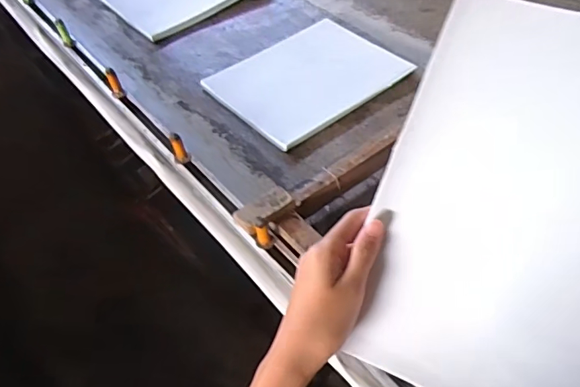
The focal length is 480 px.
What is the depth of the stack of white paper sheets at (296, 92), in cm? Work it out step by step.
Opposite edges: (201, 84), (416, 67)
Actual span ≈ 34.8 cm
Span in pixels = √((416 - 201)² + (84 - 67)²) = 216 px
Distance = focal length × actual span / span in pixels = 480 × 34.8 / 216 = 77.3 cm
